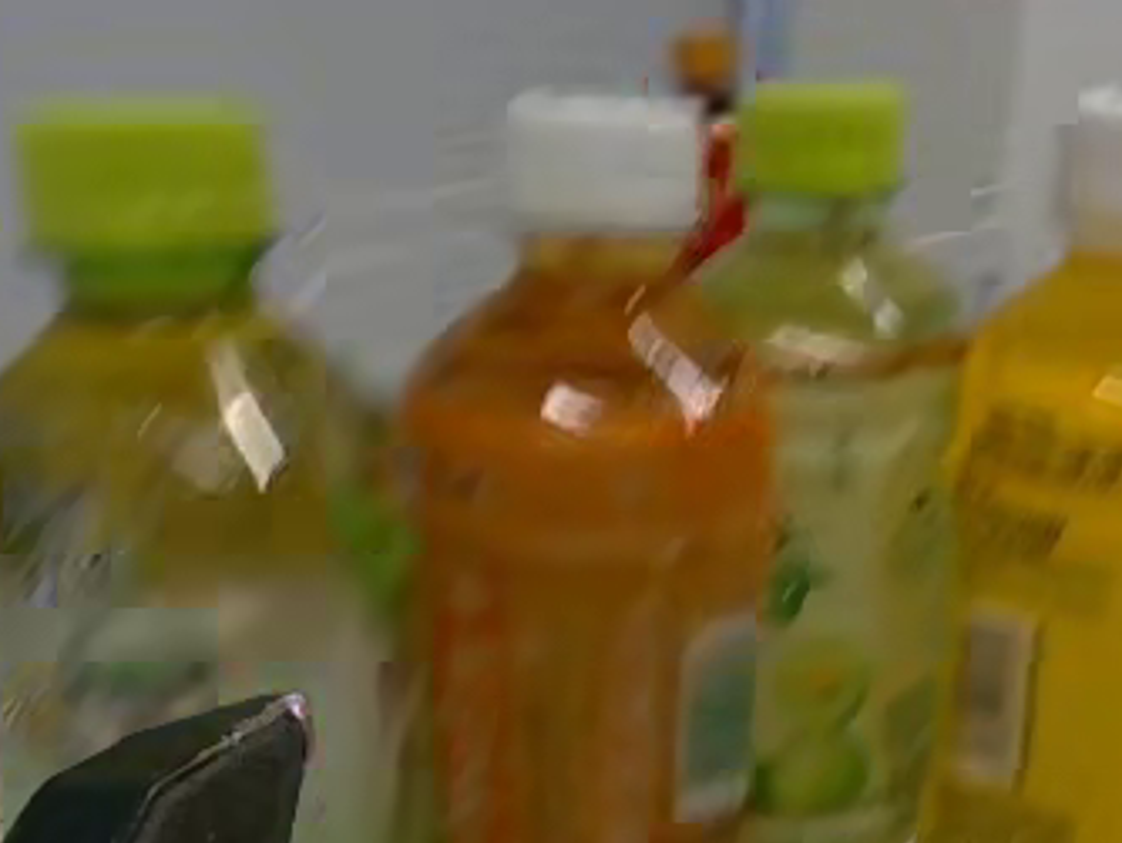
For the cap at (x=606, y=162), the width is 0.022 m.
The segment joining the cap at (x=606, y=162) and the orange bottle at (x=586, y=421) has a length of 0.042 m.
Measured from the camera, the orange bottle at (x=586, y=421) is 0.192 m away.
